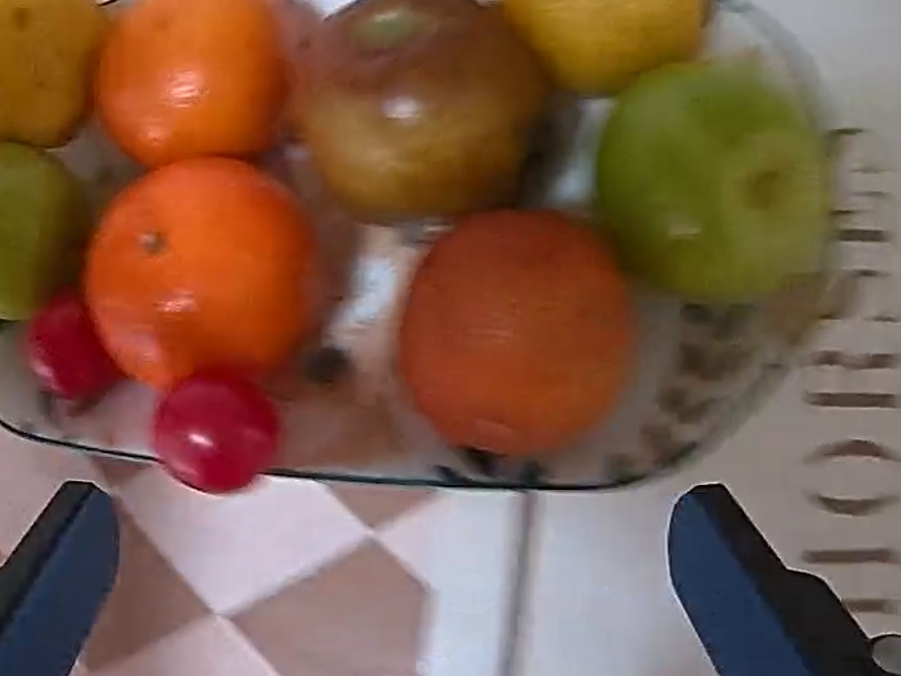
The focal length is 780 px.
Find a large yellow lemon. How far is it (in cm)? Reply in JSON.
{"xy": [14, 51], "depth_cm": 20.4}
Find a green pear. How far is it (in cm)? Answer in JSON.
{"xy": [1, 228], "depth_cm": 20.7}
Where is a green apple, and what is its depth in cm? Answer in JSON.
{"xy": [714, 181], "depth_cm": 14.8}
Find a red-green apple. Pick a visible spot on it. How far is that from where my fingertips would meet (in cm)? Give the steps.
Where the fingertips would meet: at (398, 494), depth ≈ 12.9 cm
Red-green apple: at (423, 99), depth ≈ 17.2 cm
Forward = object depth - fingertip depth = 17.2 - 12.9 = 4.3 cm
Right of the fingertips ≈ 0.6 cm
Down from the fingertips ≈ -7.6 cm
Distance = sqrt(forward^2 + right^2 + down^2) = sqrt(4.3^2 + 0.6^2 + (-7.6)^2) = 8.8 cm
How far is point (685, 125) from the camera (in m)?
0.151
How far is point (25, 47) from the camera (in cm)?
20.5
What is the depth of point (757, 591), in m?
0.082
